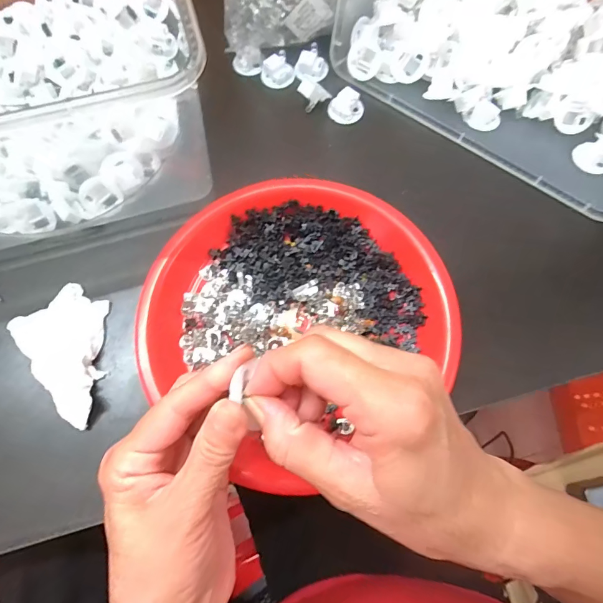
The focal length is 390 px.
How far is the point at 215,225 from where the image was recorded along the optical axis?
32.3 cm

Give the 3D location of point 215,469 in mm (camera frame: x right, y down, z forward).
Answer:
(-39, 75, 176)

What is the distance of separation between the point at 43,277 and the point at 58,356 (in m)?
0.083

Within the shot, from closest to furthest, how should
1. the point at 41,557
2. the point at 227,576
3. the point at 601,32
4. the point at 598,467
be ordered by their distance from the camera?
the point at 227,576 → the point at 41,557 → the point at 601,32 → the point at 598,467

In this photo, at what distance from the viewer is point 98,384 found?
30.0 centimetres

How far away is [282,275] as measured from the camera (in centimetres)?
31.6

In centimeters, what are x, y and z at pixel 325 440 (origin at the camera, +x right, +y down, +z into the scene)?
(1.0, 6.0, 17.0)

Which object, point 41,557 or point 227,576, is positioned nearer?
point 227,576

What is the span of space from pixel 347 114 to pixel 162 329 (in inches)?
10.09

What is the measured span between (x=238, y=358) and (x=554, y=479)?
27.43 inches

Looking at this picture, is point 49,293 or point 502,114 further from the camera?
point 502,114

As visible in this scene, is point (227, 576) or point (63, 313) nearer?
point (227, 576)

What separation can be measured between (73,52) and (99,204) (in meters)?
0.148

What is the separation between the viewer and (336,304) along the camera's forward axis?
0.312 m

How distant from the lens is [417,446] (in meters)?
0.144

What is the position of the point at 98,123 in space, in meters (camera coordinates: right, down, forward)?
(-0.173, -0.152, 0.334)

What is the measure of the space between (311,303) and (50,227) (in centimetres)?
23.4

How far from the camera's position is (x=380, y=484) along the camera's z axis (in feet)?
0.504

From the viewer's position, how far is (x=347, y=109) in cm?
36.6

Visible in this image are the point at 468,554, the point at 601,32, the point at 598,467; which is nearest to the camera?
the point at 468,554

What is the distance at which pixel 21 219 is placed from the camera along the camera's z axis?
1.103 ft

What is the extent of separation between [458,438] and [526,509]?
56 mm

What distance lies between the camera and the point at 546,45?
0.344 meters
